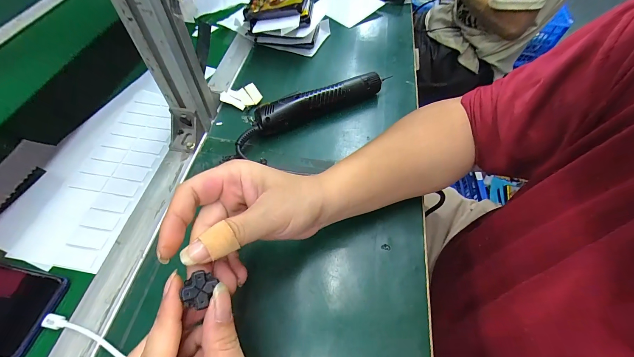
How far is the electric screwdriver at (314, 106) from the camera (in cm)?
39.6
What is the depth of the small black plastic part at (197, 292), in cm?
17.6
